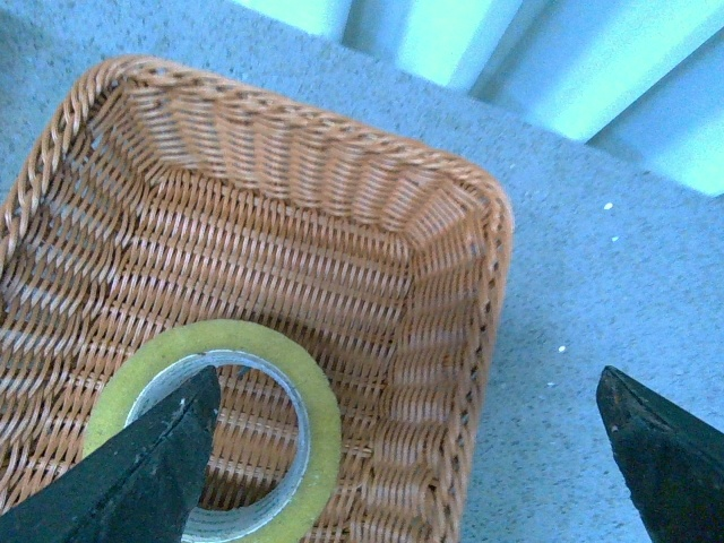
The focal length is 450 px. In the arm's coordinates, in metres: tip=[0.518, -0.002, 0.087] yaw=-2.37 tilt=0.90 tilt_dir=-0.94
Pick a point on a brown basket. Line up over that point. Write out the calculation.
Brown basket: pixel (182, 195)
Going straight down, the gripper lands at: (332, 414)
Gap right in the picture ≈ -0.094 m
Gap up in the picture ≈ 0.130 m
Picture right, in the arm's axes = (cos(yaw), sin(yaw)) = (cos(-2.37), sin(-2.37)) = (-0.717, -0.697)
Picture up, in the arm's axes = (-sin(yaw), cos(yaw)) = (0.697, -0.717)
Move = gap right · picture right + gap up · picture up = -0.094 · (-0.717, -0.697) + 0.130 · (0.697, -0.717) = (0.158, -0.028) m
Goal = tip + move = (0.518, -0.002) + (0.158, -0.028) = (0.676, -0.030) m
Distance to move = √(0.158² + (-0.028)²) = 0.160 m
Lined up before the move (within 0.02 m)? 0.160 ≥ 0.02, so no
